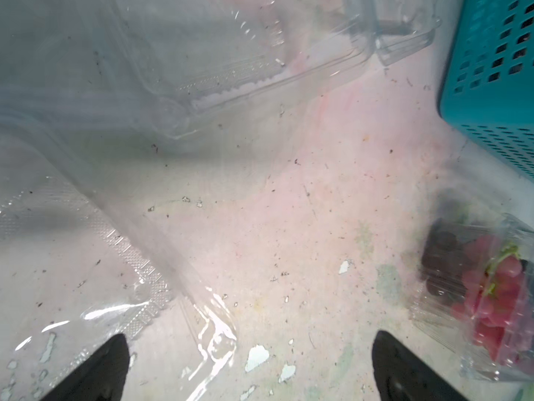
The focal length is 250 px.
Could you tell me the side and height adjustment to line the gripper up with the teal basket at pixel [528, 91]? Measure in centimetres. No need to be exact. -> 20 right and 7 up
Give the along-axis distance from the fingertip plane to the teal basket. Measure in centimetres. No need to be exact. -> 13
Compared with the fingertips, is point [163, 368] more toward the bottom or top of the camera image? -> bottom
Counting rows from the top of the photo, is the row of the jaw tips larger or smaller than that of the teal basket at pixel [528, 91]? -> larger
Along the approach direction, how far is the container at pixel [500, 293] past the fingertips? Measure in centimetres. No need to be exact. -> 10
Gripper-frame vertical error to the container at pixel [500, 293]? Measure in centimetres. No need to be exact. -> 9 down
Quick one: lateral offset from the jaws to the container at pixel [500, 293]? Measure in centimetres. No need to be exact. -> 23 right
